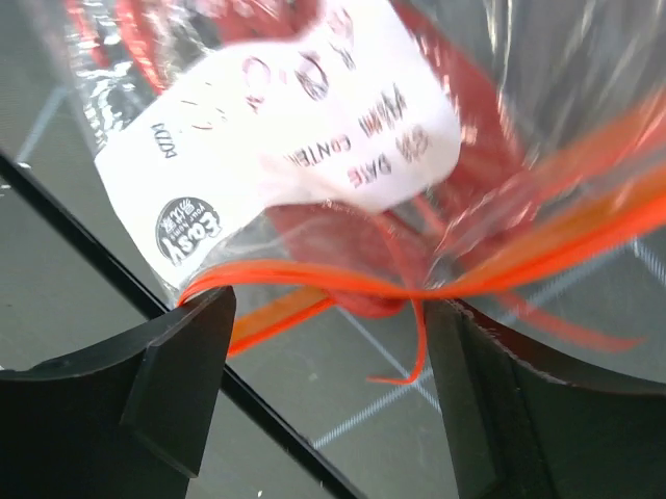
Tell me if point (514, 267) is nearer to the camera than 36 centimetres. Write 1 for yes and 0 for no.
1
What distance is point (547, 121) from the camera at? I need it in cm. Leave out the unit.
14.8
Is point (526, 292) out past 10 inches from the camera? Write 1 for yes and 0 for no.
0
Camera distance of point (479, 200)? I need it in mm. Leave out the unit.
161
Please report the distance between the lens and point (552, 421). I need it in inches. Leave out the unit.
2.5
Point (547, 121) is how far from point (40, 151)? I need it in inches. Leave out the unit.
9.1
